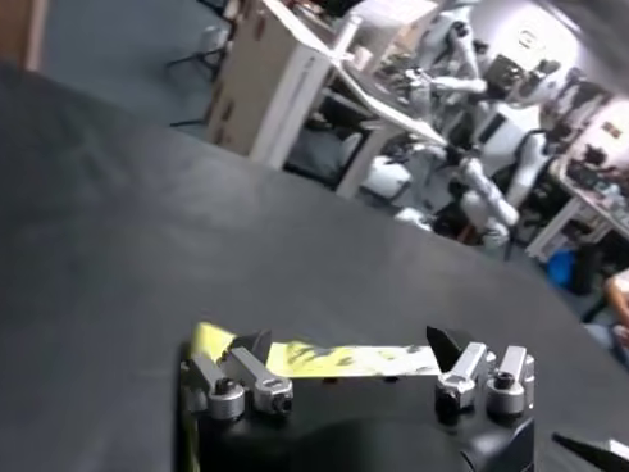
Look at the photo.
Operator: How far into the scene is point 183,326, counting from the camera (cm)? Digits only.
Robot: 32.0
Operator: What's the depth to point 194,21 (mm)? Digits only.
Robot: 4505
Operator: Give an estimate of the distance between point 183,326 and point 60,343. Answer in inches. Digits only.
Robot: 3.1
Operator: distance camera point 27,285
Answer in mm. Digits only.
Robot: 285
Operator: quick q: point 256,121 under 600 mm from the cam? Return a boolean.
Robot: false
